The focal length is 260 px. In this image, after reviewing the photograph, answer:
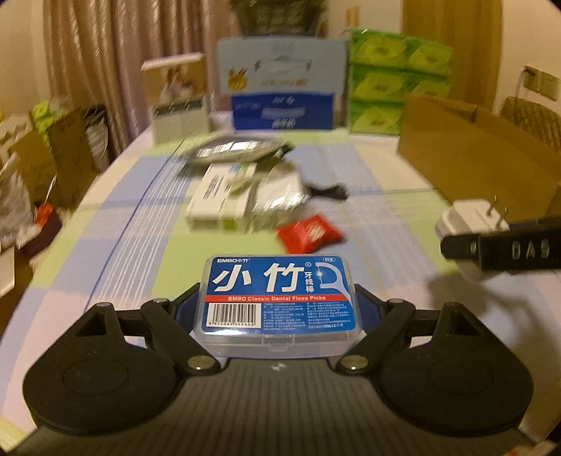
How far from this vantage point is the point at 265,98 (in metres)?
0.52

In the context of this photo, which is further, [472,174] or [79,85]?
[79,85]

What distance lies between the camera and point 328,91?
513 mm

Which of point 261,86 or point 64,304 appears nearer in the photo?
point 64,304

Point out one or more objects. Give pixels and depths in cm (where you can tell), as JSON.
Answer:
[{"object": "silver bag", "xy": [238, 149], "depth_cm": 38.6}, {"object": "red packet", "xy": [309, 233], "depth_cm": 27.0}, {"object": "white-green box", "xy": [219, 203], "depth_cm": 30.5}, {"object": "adapter", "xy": [466, 219], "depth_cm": 15.1}, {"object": "black cable", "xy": [328, 191]}]

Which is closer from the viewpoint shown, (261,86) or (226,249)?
(226,249)

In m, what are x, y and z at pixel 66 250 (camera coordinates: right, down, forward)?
(-0.287, 0.036, 0.266)

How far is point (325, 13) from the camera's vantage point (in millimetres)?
437

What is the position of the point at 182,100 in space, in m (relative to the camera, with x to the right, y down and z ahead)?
(-0.204, -0.262, 0.486)

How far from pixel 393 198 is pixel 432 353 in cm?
33.3

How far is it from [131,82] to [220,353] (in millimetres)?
1663

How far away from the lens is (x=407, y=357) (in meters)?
0.06

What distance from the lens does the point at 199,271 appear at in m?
0.25

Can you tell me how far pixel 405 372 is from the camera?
0.05 meters

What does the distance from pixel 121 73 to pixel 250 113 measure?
1.26m

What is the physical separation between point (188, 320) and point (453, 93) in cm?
102.8

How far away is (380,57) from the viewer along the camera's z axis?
0.45 meters

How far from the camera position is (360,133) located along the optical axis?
1.839 feet
